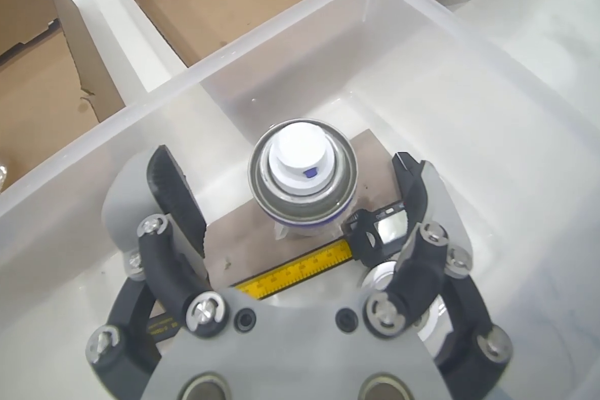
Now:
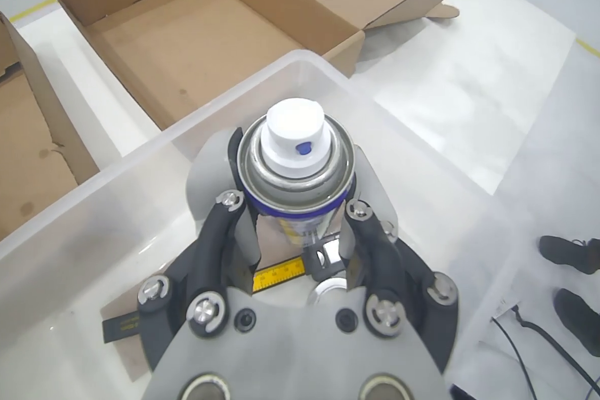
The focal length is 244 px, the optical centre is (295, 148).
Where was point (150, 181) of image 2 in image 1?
[178, 133]
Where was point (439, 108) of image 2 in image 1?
[536, 68]
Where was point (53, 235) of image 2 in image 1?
[67, 187]
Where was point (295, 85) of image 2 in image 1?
[358, 22]
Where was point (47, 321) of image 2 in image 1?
[78, 279]
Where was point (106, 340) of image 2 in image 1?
hidden
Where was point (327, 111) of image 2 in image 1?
[399, 57]
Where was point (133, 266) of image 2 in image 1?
hidden
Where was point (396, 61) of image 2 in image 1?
[481, 9]
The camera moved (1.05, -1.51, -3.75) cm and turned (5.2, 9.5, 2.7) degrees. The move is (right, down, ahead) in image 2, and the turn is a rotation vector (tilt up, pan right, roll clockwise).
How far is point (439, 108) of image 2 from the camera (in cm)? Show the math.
Match in image 1: (536, 68)
Lens distortion: too large to triangulate
Estimated depth ≈ 29.5 cm
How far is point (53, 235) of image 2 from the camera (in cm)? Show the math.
Match in image 1: (67, 187)
Lens distortion: too large to triangulate
Estimated depth ≈ 12.5 cm
